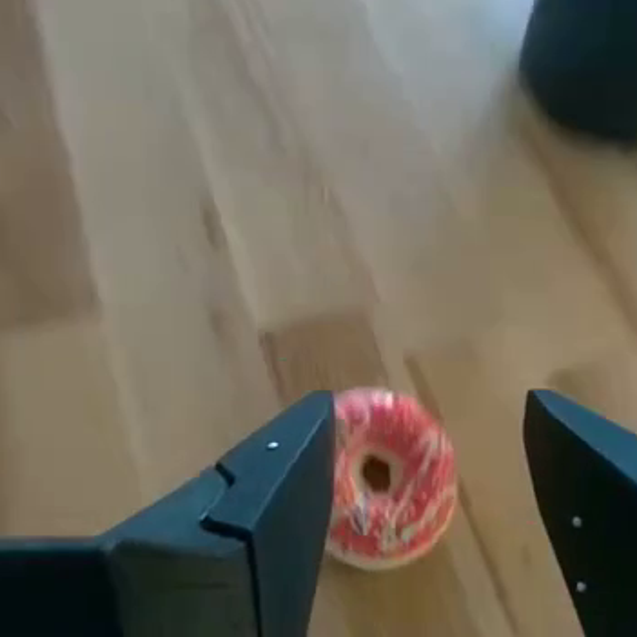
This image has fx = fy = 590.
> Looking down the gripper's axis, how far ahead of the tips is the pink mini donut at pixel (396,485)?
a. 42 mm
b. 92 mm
a. 42 mm
